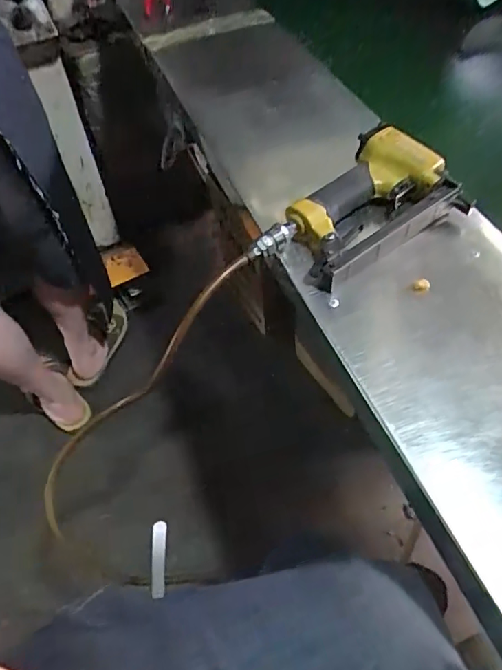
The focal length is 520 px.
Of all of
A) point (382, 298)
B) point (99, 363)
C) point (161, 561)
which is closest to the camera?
point (161, 561)

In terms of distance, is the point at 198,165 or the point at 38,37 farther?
the point at 198,165

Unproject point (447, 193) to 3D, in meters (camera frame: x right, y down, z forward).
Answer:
(0.200, -0.144, 0.532)

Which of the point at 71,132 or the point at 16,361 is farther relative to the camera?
the point at 71,132

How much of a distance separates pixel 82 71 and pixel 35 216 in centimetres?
66.0

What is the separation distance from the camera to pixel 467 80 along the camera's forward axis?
39.64 inches

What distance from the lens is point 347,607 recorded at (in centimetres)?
35.6

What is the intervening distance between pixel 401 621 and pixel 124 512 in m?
0.91

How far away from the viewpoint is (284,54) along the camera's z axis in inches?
43.93

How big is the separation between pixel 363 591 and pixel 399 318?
23.2 cm

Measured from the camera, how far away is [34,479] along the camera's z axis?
1.18 m

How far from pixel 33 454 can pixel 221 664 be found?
995 millimetres

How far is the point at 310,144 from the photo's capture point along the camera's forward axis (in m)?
1.47

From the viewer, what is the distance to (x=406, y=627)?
340 millimetres

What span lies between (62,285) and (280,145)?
2.480 ft

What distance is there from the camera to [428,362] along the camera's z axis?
1.447 ft

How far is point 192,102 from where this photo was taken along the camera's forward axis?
1202 mm

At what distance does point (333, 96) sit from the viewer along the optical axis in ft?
4.55

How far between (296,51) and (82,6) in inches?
24.76

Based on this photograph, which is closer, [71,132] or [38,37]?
[38,37]

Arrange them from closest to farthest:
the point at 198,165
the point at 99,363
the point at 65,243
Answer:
the point at 65,243
the point at 99,363
the point at 198,165

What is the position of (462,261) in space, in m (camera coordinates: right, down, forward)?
(0.211, -0.074, 0.522)

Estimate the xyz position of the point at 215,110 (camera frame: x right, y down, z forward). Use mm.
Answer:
(-83, -526, 1224)
